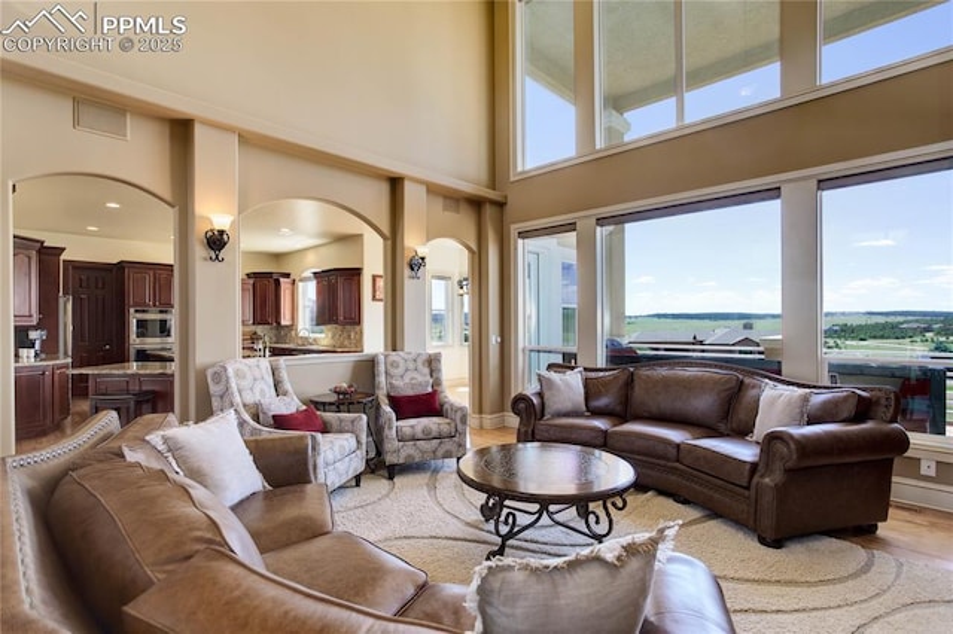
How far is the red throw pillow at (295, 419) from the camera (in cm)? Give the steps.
Endpoints: (271, 418), (322, 419)
Physical span ≈ 37.7 cm
Span in pixels = √((322 − 271)² + (419 − 418)²) = 51 px
Focal length ≈ 490 px
Depth = focal length × physical span ÷ span in pixels = 490 × 37.7 ÷ 51 = 362.2 cm
